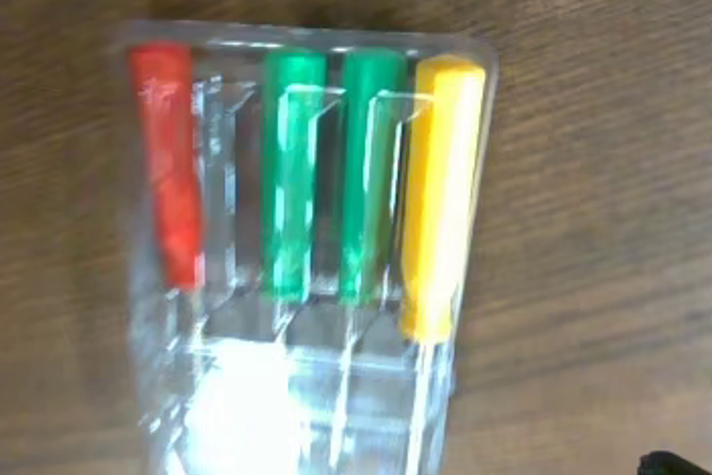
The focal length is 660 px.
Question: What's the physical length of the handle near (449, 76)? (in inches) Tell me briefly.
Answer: Maybe 2.2 in.

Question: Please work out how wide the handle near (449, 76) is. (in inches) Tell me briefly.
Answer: It measures about 0.5 in.

